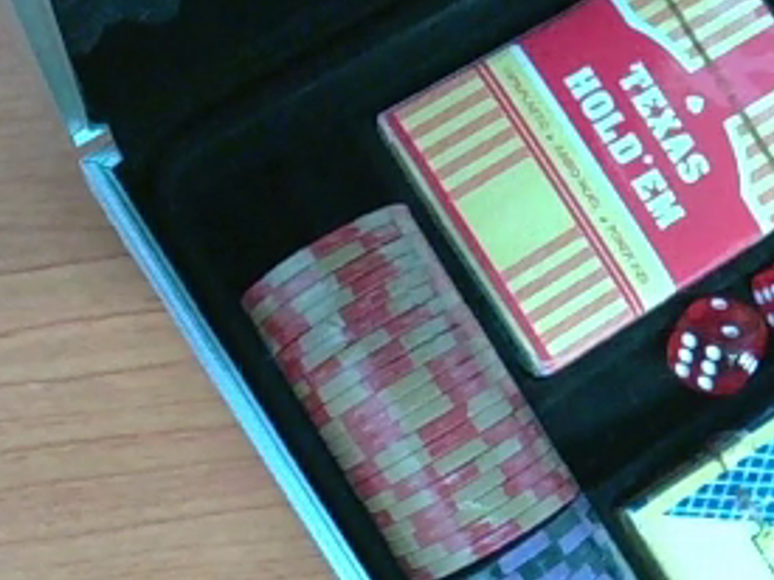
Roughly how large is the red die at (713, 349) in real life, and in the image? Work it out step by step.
Actual size ≈ 2.1 cm
Opposite edges: (696, 386), (737, 303)
Size in the image = √((737 − 696)² + (386 − 303)²) = 93 px
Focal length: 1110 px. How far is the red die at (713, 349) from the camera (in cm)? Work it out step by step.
Distance = focal length × actual size / size in the image = 1110 × 2.1 / 93 = 25.1 cm
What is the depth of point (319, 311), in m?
0.209
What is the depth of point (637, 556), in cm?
23.2
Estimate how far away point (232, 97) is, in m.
0.217
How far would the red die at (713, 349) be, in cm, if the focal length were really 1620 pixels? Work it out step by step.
Distance = focal length × actual size / size in the image = 1620 × 2.1 / 93 = 36.6 cm
